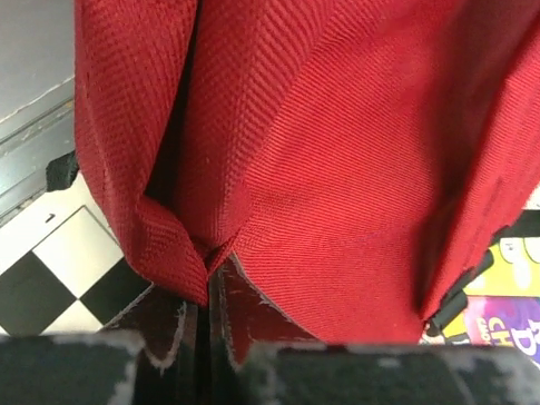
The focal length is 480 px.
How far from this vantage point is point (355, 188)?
20.8 cm

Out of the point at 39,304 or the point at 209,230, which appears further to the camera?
the point at 39,304

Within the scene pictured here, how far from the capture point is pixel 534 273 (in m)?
0.452

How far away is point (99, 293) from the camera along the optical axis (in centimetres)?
26.3

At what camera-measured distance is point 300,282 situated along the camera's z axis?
21.1cm

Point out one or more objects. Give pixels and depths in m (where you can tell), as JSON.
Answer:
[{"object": "student bag", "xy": [313, 121]}, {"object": "chessboard", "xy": [28, 282], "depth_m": 0.243}]

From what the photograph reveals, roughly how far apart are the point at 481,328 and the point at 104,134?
0.394 metres

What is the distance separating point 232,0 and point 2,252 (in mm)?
217

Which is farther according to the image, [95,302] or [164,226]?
[95,302]

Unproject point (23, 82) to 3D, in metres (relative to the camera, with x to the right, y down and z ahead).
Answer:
(-0.130, -0.063, 0.239)

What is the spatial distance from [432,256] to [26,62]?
0.761 ft

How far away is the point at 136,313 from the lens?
3.43 inches

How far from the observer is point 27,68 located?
0.236 metres

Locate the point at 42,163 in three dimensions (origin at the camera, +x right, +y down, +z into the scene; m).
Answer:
(-0.129, -0.022, 0.260)

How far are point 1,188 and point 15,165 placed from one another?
0.049 feet

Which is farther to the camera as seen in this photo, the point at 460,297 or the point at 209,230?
the point at 460,297

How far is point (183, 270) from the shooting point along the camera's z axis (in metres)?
0.101

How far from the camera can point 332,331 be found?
0.771 feet
